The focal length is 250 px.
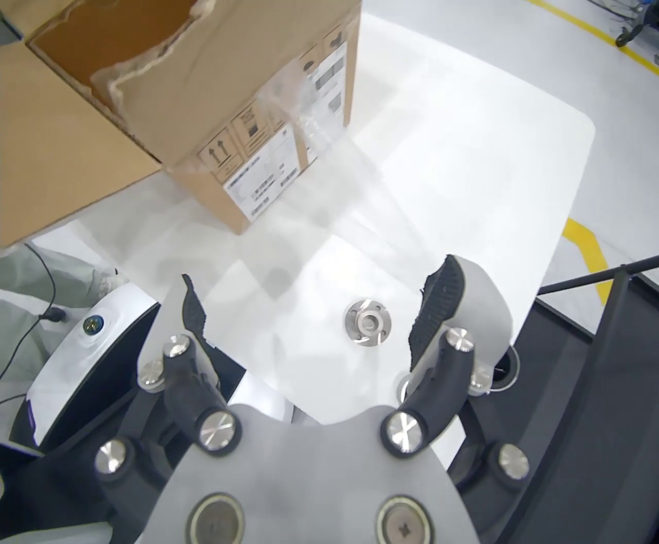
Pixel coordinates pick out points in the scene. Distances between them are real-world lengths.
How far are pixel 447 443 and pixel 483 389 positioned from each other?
277 millimetres

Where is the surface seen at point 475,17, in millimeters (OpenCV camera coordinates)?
(875, -1385, 1229)

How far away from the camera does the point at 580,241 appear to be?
3.023 feet

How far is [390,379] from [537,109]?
0.46 metres

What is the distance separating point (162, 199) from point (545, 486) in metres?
0.83

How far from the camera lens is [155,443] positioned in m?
0.07

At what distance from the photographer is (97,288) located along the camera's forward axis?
0.90 metres

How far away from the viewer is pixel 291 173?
32.5 cm

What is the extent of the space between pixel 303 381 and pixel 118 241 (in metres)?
0.33

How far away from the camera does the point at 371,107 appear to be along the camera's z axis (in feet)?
1.21

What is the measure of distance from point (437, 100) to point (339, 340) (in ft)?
1.27

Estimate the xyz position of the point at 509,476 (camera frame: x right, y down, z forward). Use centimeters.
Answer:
(4.6, 5.2, 5.5)

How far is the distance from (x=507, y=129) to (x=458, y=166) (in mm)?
106

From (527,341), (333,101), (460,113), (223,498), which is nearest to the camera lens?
(223,498)

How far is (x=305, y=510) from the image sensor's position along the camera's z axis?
4.4 centimetres

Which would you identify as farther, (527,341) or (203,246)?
(527,341)

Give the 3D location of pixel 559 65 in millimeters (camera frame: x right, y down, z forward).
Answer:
(1271, -1054, 1133)

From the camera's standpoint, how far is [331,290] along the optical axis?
315mm

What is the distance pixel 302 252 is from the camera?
32.8 centimetres

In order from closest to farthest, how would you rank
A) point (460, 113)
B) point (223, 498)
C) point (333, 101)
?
point (223, 498) < point (333, 101) < point (460, 113)

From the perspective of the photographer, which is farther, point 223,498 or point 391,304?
point 391,304

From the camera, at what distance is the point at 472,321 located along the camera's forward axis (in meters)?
0.08
